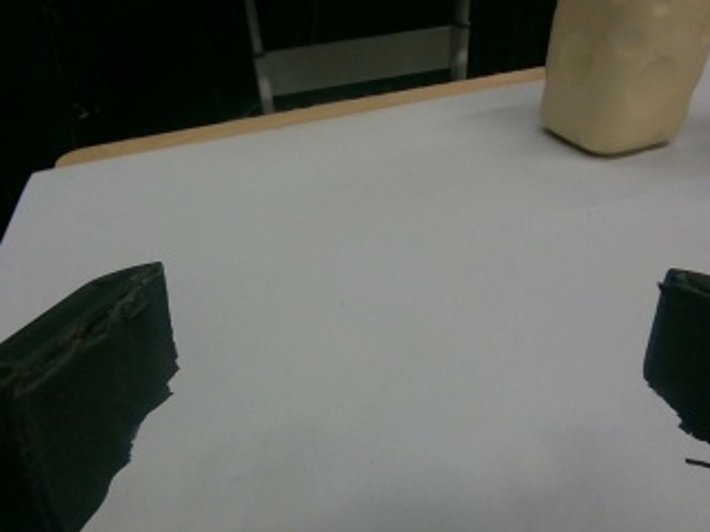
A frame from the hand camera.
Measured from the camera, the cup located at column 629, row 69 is 30.2cm away.
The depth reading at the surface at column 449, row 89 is 54.5cm.
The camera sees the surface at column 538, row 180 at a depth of 32.5cm.
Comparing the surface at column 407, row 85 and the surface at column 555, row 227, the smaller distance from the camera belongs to the surface at column 555, row 227.
